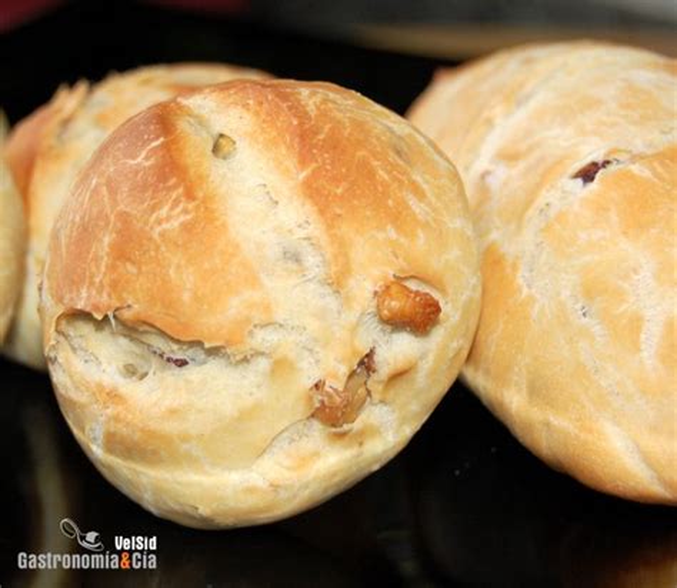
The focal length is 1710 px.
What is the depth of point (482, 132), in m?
0.34
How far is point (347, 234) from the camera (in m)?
0.29
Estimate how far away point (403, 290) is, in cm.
29.2
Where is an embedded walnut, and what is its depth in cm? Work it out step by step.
Pixel: (346, 397)
Edge pixels: (320, 421), (373, 350)
Size in the image = sqrt((373 - 320)^2 + (421 - 350)^2) = 89 px
Physical size ≈ 1.5 cm
Distance = focal length * physical size / size in the image = 1710 * 1.5 / 89 = 28.8 cm
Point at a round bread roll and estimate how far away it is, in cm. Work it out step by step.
Pixel: (256, 300)
Edge pixels: (110, 480), (402, 120)
Size in the image = sqrt((402 - 110)^2 + (480 - 120)^2) = 464 px
Physical size ≈ 8.0 cm
Distance = focal length * physical size / size in the image = 1710 * 8.0 / 464 = 29.5 cm
